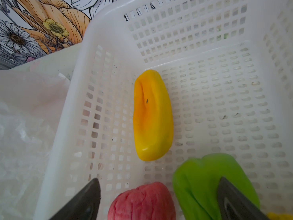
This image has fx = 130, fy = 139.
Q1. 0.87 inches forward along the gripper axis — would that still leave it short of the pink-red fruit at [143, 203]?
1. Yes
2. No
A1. 2. No

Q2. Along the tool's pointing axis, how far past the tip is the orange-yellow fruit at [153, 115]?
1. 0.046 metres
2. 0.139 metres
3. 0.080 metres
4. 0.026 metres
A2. 3. 0.080 metres

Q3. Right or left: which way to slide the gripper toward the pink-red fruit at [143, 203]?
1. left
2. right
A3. 1. left

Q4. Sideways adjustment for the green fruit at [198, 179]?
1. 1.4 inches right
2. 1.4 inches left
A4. 1. 1.4 inches right

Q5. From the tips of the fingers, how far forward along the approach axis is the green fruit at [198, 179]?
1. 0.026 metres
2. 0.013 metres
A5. 2. 0.013 metres

